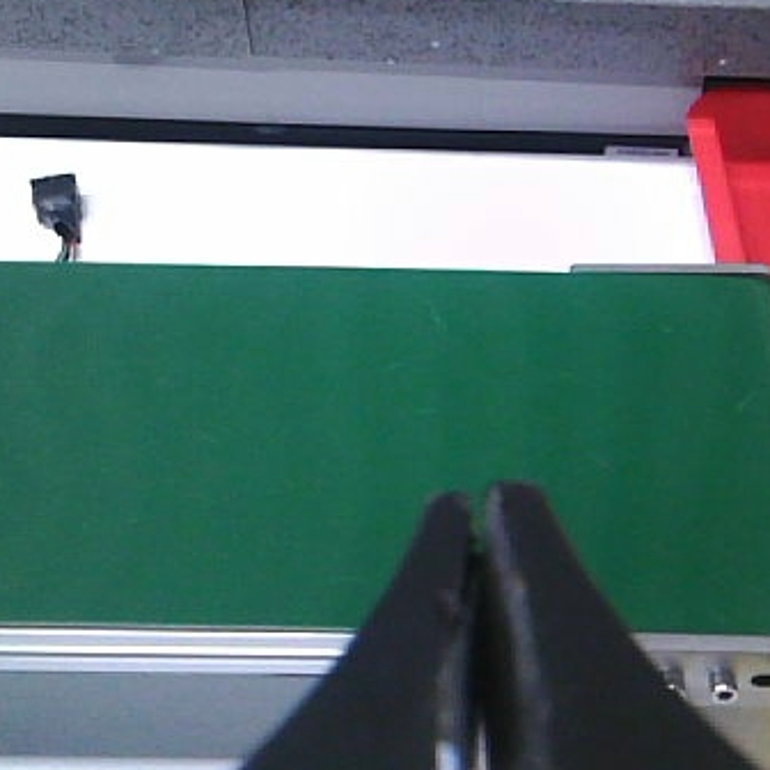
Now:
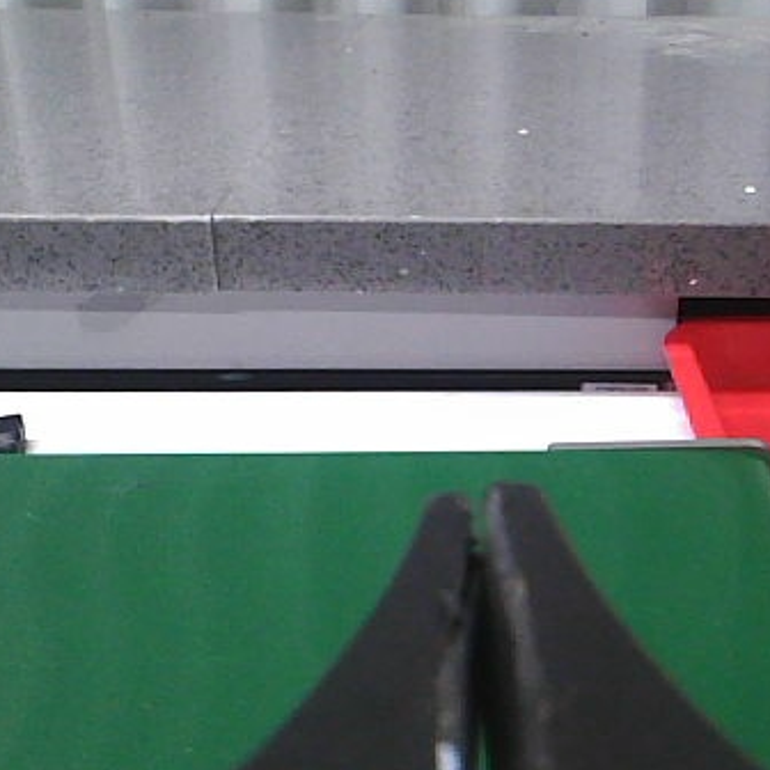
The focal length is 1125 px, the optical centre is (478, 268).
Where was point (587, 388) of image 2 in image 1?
[610, 151]
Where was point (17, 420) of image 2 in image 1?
[70, 180]
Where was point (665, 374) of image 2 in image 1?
[685, 140]
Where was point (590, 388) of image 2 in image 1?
[612, 151]
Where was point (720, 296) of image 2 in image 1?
[748, 76]
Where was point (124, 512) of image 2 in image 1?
[189, 328]
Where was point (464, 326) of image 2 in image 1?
[492, 90]
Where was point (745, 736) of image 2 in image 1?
[724, 572]
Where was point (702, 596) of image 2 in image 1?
[699, 433]
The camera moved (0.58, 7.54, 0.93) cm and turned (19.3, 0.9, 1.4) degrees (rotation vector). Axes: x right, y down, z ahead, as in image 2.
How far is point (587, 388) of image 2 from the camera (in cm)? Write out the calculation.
Same point in image 1: (610, 151)
Lens distortion: small
Without the rotation = (610, 151) rotated by (-19.3, -0.9, -1.4) degrees = (596, 532)
Disparity in y = 532 - 388 = 144 px
Pixels from centre = 532 - 268 = 264 px
Depth = (focal length * move down - pixels from centre * move ahead) / disparity = (1125 * 7.54 - 264 * 0.93) / 144 = (8482.5 - 245.52) / 144 = 8236.98 / 144 = 57.2 cm
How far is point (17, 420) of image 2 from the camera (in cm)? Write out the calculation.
Same point in image 1: (70, 180)
Lens distortion: small
Without the rotation = (70, 180) rotated by (-19.3, -0.9, -1.4) degrees = (39, 577)
Disparity in y = 577 - 420 = 157 px
Pixels from centre = 577 - 268 = 309 px
Depth = (focal length * move down - pixels from centre * move ahead) / disparity = (1125 * 7.54 - 309 * 0.93) / 157 = (8482.5 - 287.37) / 157 = 8195.13 / 157 = 52.2 cm
